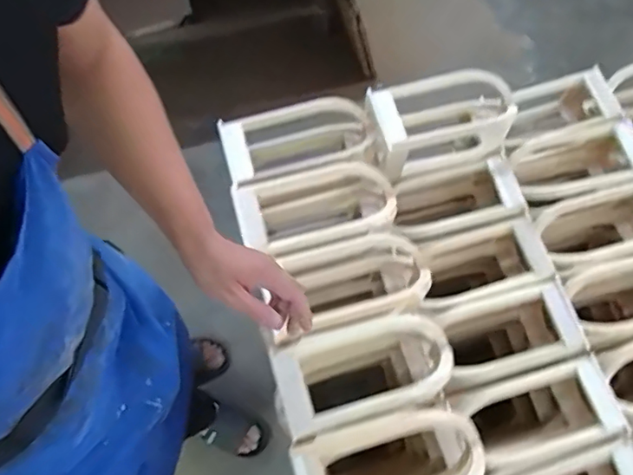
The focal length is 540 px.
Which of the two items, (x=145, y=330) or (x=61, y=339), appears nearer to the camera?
(x=61, y=339)

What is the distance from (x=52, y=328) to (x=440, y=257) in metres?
0.803

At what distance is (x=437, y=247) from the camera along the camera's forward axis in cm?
102.8

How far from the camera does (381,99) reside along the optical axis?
89.0 centimetres

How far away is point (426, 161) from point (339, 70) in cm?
70.3

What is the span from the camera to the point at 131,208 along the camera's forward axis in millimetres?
1427

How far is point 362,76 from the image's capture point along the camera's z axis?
164.1 centimetres

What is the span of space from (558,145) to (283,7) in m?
1.049

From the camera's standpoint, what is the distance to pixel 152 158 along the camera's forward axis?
56.5 centimetres

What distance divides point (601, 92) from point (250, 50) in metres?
1.053

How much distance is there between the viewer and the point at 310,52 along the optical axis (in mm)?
1692

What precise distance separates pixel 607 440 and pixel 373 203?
1.690 feet

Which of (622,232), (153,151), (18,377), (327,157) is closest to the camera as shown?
(18,377)

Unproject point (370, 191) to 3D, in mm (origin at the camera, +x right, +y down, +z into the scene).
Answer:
(94, -79, 941)

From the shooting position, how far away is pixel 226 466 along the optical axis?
1319 mm

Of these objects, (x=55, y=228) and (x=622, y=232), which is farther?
(x=622, y=232)

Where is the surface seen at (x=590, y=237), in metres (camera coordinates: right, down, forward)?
(0.563, -0.001, 1.116)

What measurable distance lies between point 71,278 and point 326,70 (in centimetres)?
138.0

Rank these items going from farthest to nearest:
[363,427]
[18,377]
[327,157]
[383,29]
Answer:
[383,29] > [327,157] > [363,427] > [18,377]

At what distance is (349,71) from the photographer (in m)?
1.649

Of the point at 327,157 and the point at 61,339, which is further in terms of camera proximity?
the point at 327,157

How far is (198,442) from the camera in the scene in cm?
132.5

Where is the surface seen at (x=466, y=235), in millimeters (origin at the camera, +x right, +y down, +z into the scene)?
(276, -4, 997)
